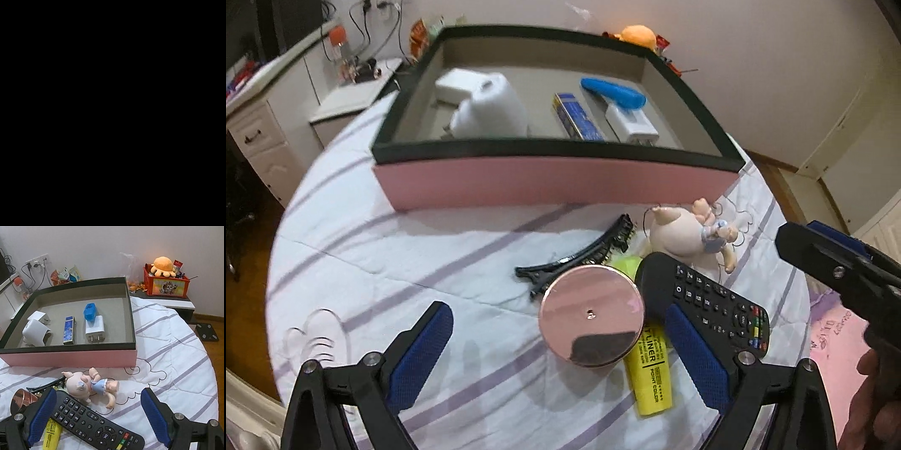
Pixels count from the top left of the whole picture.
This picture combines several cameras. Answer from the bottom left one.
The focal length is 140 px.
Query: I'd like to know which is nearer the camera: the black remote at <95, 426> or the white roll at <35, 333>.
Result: The closer one is the black remote.
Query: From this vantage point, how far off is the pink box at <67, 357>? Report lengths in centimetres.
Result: About 21.2 cm from the camera.
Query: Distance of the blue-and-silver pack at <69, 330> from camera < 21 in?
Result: Yep
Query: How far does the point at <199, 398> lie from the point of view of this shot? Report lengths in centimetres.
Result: Its depth is about 17.0 cm.
